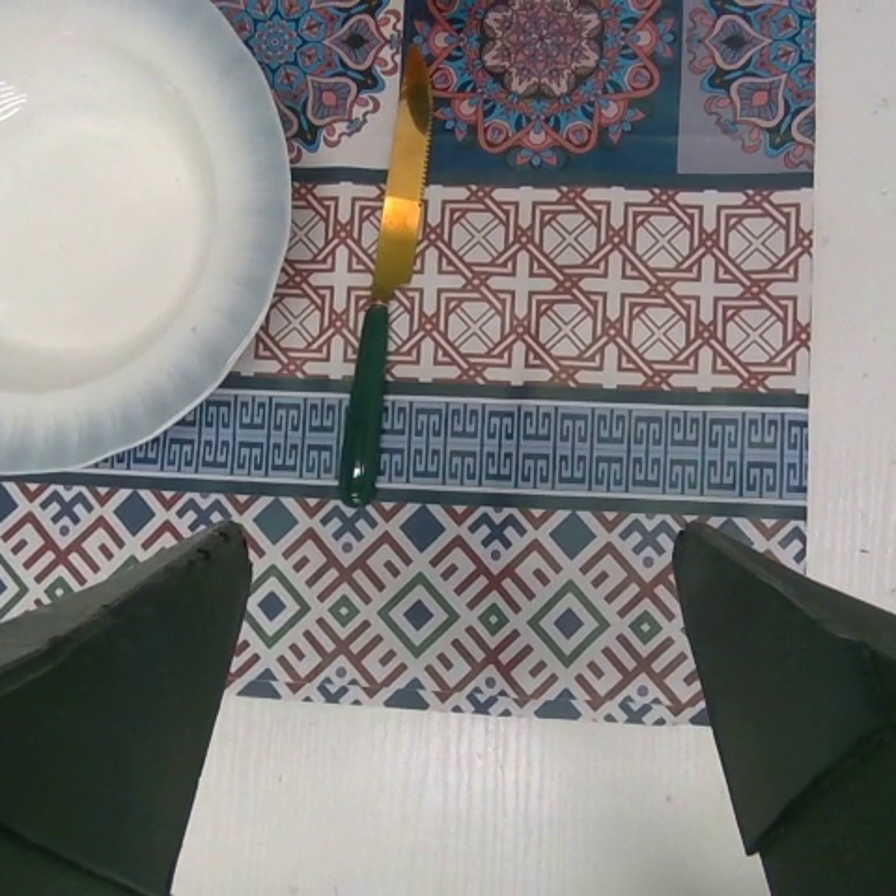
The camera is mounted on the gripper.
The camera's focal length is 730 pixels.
What's the along-axis gap between the gripper tips and the white plate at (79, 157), in cm? Round it. 21
What's the along-axis gap between the gripper tips and the green handle, in cm? Round it. 12
What's the along-axis gap between the gripper tips and the gold-bladed knife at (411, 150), in cm? Round it. 21
For alignment with the green handle, what lateral step should the arm take, in cm? Round it. left by 4
